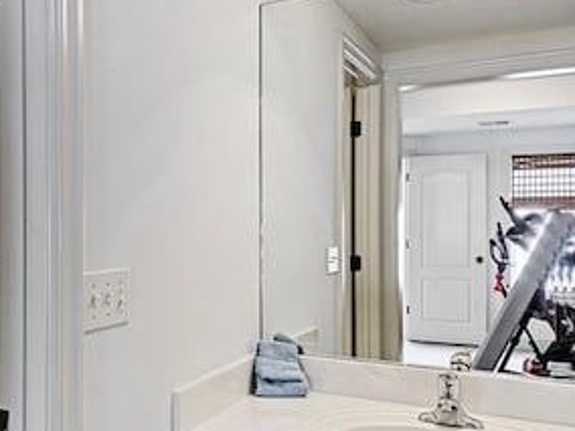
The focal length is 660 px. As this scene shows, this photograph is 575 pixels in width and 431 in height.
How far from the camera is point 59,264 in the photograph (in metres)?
1.10

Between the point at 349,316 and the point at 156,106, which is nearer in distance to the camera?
the point at 156,106

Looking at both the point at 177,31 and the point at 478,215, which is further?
the point at 478,215

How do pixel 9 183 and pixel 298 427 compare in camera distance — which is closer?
pixel 9 183

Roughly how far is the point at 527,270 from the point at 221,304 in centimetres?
80

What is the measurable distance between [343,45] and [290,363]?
0.92 meters

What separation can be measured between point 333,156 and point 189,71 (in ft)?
1.97

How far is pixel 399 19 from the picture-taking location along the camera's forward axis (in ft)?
6.28

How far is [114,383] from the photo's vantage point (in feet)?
4.10

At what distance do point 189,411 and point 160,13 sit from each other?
90 centimetres

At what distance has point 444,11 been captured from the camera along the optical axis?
6.16ft

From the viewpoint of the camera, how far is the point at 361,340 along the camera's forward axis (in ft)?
6.32

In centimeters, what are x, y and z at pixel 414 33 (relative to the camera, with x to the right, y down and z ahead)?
(33, -50, 192)

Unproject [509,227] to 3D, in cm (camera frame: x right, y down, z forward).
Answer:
(56, 4, 185)

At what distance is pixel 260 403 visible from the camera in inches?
68.9

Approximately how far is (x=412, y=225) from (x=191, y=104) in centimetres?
75

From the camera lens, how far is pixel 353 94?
203 cm

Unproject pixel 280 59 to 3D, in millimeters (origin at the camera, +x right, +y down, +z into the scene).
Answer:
(-31, -458, 2006)

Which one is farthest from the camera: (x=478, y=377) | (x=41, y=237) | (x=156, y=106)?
(x=478, y=377)

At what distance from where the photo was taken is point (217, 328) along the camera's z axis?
168cm

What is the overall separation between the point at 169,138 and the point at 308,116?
2.16 feet

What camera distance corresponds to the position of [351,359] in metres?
1.90

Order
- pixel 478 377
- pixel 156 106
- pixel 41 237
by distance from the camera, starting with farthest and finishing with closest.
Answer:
1. pixel 478 377
2. pixel 156 106
3. pixel 41 237
